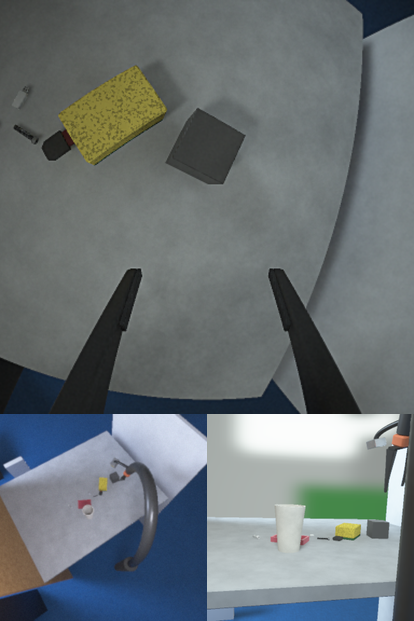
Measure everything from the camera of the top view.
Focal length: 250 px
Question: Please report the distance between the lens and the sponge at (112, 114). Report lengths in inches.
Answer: About 8.5 inches from the camera.

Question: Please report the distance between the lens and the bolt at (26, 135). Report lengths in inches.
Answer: About 8.6 inches from the camera.

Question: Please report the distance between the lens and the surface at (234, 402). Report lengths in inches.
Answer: About 56.9 inches from the camera.

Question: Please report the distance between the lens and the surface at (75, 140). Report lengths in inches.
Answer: About 8.2 inches from the camera.

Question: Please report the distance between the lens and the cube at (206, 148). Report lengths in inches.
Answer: About 9.0 inches from the camera.

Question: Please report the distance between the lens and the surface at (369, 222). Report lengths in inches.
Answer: About 14.1 inches from the camera.

